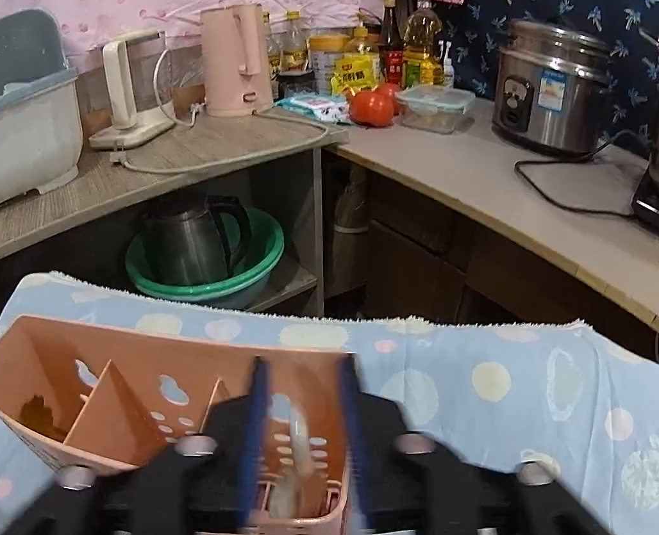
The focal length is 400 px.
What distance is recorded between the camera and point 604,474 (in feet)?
0.712

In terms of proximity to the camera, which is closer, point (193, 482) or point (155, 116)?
point (193, 482)

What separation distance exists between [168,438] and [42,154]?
51.2cm

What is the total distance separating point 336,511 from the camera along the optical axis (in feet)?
0.452

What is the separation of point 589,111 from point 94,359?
84.3cm

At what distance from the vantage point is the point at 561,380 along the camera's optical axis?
11.42 inches

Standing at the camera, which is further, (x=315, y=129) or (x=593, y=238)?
(x=315, y=129)

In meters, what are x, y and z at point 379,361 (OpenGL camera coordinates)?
(0.041, -0.076, -0.317)

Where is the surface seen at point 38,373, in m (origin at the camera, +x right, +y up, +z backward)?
(-0.172, -0.063, -0.183)

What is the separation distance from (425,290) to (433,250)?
0.349 feet

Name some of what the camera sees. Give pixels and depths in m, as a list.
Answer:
- pink utensil caddy (147, 405): 0.200 m
- blue dotted cloth (525, 418): 0.269 m
- brown utensil (41, 412): 0.182 m
- white spoon (298, 450): 0.198 m
- rice cooker (551, 91): 0.606 m
- tomato (372, 104): 0.760 m

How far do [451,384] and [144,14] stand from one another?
890 mm

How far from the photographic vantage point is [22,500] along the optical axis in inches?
7.93

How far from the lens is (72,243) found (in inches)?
28.88

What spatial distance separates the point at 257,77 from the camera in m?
0.752

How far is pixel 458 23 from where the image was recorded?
3.257 ft

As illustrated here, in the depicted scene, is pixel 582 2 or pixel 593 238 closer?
pixel 593 238

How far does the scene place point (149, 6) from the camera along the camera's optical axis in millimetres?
662
